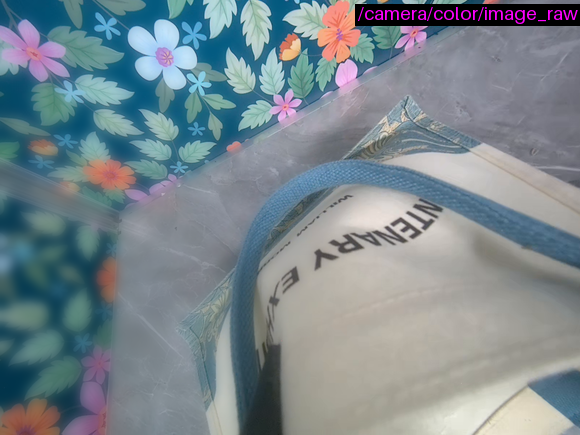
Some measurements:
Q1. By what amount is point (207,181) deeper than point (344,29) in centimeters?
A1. It's 10.6 cm deeper.

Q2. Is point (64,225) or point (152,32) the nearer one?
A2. I'd say point (152,32).

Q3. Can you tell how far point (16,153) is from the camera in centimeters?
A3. Point (16,153) sits about 41.2 cm away.

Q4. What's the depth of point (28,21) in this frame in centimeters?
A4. About 29.1 cm.

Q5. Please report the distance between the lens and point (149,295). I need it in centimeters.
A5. 44.7 cm from the camera.

